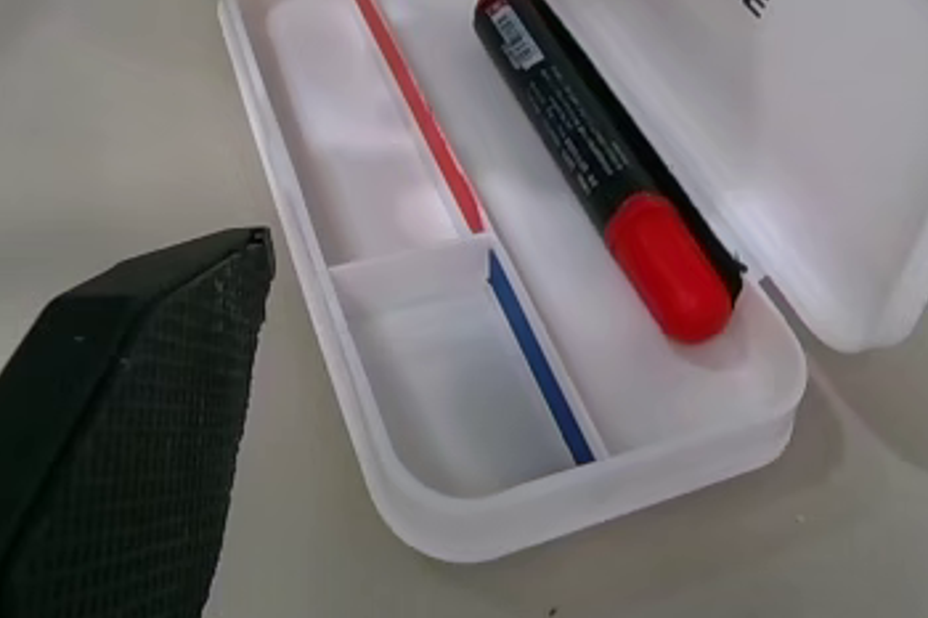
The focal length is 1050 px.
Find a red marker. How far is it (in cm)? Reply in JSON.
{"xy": [648, 237], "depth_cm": 21.0}
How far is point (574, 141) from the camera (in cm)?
23.2
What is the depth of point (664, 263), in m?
0.207
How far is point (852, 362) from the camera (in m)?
0.214
